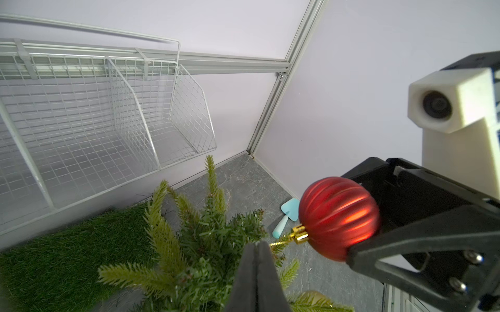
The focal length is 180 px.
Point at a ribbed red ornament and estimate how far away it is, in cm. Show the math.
Location: (339, 213)
Opposite edges: (307, 240), (365, 189)
Apparent size = sqrt((365 - 307)^2 + (240 - 189)^2) = 77 px
Real size ≈ 5.1 cm
Depth = focal length * real size / apparent size = 180 * 5.1 / 77 = 11.9 cm
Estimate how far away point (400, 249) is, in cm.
9.8
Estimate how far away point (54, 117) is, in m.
0.273
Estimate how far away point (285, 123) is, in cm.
73.1
